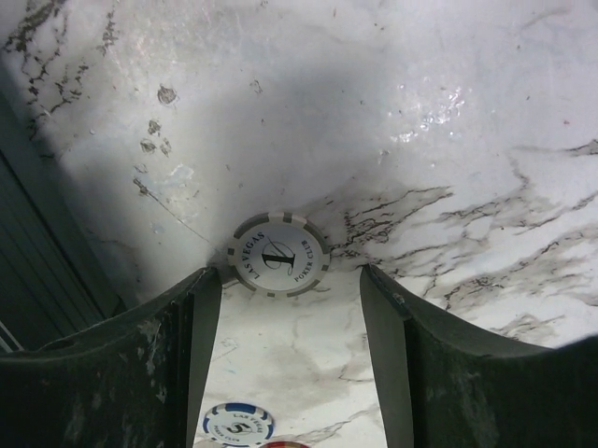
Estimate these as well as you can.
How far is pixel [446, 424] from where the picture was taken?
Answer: 6 centimeters from the camera.
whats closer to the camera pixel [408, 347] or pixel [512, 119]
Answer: Pixel [408, 347], I think.
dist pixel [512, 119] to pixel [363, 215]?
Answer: ~6 centimeters
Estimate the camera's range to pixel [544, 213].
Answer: Roughly 14 centimeters from the viewpoint.
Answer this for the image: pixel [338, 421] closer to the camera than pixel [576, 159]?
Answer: No
